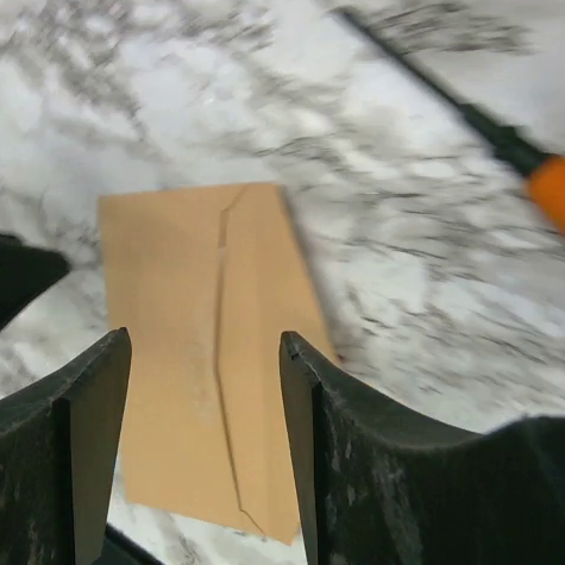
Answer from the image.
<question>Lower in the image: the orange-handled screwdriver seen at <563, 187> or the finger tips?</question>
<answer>the finger tips</answer>
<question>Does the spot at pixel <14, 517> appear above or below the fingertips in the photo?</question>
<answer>below</answer>
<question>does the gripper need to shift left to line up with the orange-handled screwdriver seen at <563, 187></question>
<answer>nope</answer>
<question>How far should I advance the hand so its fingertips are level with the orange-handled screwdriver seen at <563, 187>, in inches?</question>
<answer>about 2.7 in</answer>
